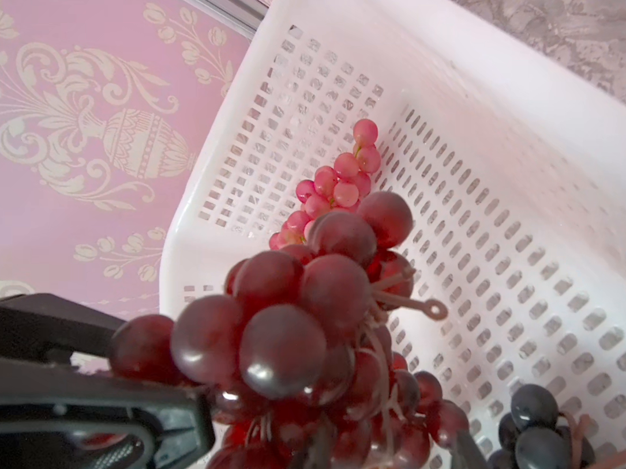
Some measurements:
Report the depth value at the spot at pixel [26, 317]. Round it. around 14 cm
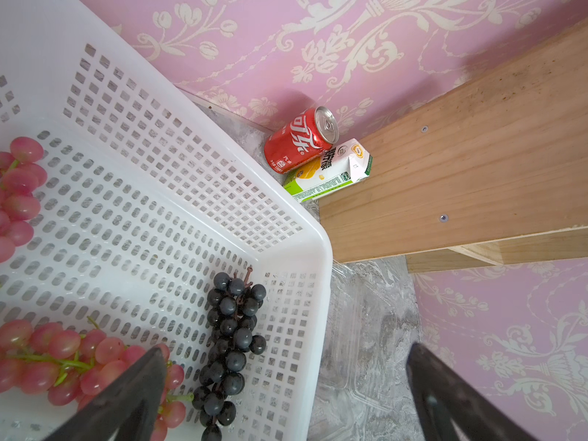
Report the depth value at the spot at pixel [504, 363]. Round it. around 64 cm
